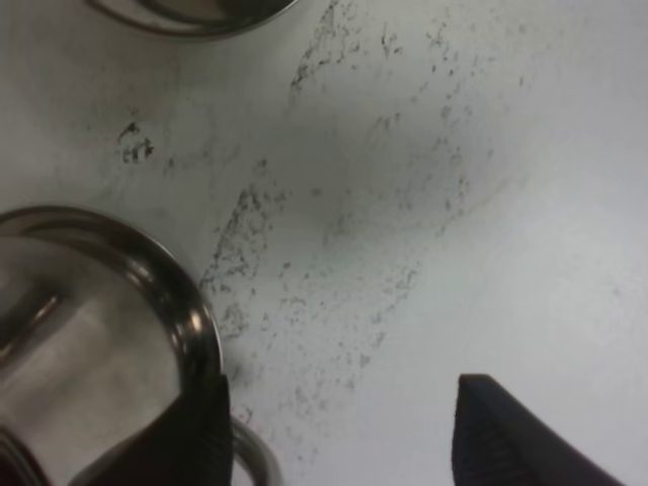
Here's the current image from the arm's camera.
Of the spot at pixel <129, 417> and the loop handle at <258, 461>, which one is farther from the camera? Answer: Between the loop handle at <258, 461> and the spot at pixel <129, 417>, the more distant from the lens is the loop handle at <258, 461>.
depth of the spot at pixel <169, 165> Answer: The distance from the camera to the spot at pixel <169, 165> is 181 mm.
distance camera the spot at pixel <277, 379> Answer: The picture puts the spot at pixel <277, 379> at a depth of 197 mm.
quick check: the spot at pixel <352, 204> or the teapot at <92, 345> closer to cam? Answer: When the spot at pixel <352, 204> and the teapot at <92, 345> are compared by distance to the camera, the closer is the teapot at <92, 345>.
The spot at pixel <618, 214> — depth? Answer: The camera's distance to the spot at pixel <618, 214> comes out to 173 mm.
